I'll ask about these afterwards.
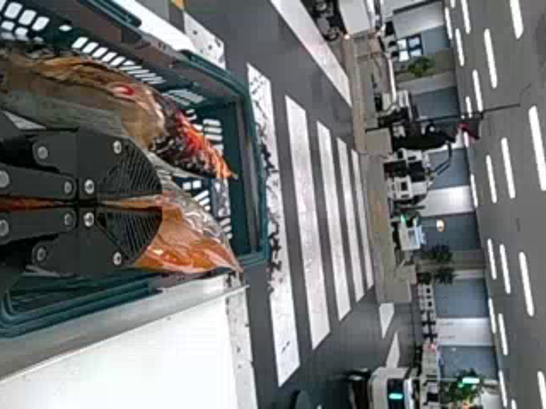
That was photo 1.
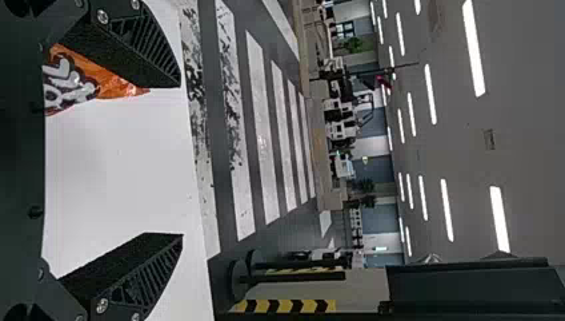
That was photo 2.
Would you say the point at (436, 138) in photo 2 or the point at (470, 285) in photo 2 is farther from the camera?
point at (436, 138) in photo 2
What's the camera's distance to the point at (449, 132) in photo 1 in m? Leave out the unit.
6.22
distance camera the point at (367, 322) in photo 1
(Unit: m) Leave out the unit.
5.37
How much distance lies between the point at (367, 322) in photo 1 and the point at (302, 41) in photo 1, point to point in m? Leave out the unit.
3.91
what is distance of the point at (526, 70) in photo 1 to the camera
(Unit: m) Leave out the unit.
5.56
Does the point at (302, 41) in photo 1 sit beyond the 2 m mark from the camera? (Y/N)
Y
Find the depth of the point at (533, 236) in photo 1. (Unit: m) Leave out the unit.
6.45
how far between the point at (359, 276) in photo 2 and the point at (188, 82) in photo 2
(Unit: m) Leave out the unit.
2.25
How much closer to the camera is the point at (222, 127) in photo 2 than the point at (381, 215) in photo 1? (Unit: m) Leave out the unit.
4.96
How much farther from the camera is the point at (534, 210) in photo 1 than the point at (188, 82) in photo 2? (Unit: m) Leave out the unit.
4.03
